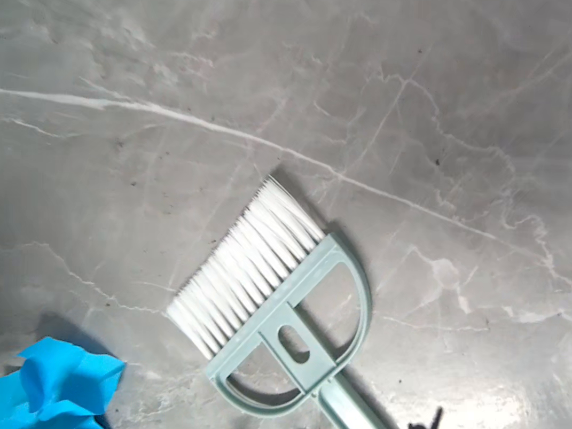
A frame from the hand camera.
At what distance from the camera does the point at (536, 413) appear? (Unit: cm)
13.5cm

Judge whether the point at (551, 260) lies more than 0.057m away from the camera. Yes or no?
Yes

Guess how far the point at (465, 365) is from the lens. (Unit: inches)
5.8in

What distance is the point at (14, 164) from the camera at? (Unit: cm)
27.7cm

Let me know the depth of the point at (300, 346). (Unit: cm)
18.7cm

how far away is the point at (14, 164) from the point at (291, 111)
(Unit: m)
0.205m

